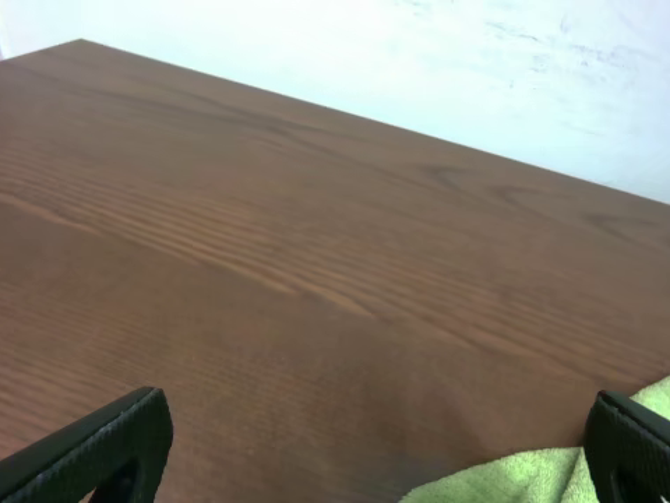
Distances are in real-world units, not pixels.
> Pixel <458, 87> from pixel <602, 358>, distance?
Roughly 39.6 cm.
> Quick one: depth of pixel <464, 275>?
About 37.9 cm.
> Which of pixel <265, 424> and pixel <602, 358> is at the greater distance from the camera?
It would be pixel <602, 358>.
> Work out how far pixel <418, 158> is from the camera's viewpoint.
The camera is 54.1 cm from pixel <418, 158>.
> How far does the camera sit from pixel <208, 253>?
Around 35.9 cm.
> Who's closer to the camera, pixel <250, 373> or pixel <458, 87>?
Pixel <250, 373>.
